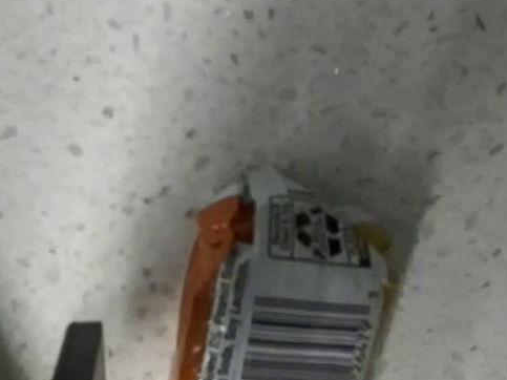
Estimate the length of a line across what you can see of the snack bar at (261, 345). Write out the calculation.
Physical size ≈ 4.0 cm
Edge pixels: (179, 328), (368, 368)
Size in the image = √((368 − 179)² + (368 − 328)²) = 193 px
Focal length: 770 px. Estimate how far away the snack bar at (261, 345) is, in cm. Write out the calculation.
Depth = focal length × physical size / size in the image = 770 × 4.0 / 193 = 16.0 cm
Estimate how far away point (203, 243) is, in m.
0.164
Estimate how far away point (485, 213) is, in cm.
17.8
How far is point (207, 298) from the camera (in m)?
0.157
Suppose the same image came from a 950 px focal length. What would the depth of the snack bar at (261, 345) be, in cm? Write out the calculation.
Depth = focal length × physical size / size in the image = 950 × 4.0 / 193 = 19.7 cm
